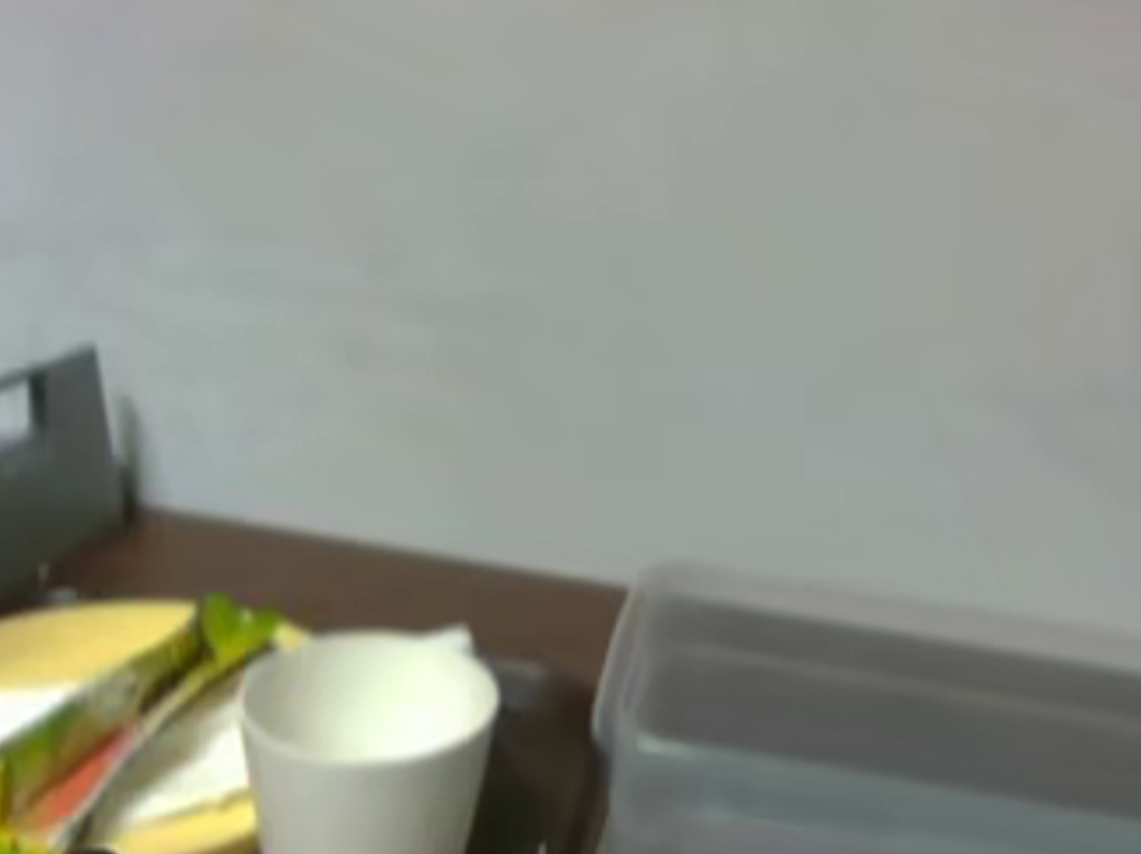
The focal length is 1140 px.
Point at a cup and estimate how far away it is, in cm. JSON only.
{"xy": [369, 705], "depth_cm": 37.7}
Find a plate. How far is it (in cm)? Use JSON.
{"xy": [43, 649], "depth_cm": 48.1}
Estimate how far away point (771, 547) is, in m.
0.628
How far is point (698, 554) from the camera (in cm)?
63.3
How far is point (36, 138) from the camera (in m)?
0.591
